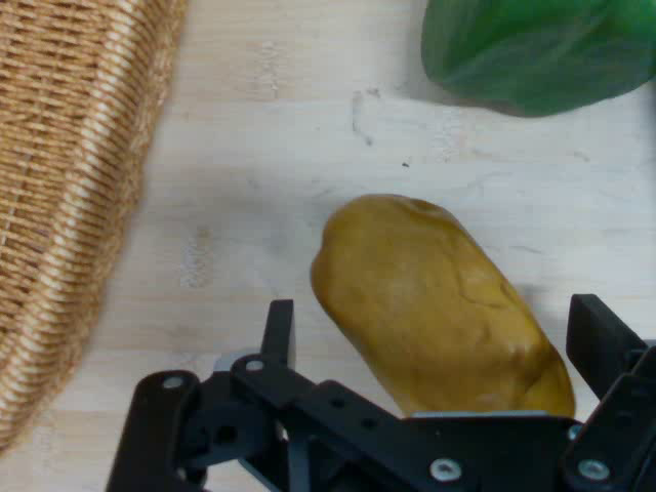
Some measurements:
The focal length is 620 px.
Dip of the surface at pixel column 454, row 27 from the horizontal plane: 70°
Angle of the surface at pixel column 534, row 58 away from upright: 2°
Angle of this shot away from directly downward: 11°
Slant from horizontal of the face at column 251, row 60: 0°
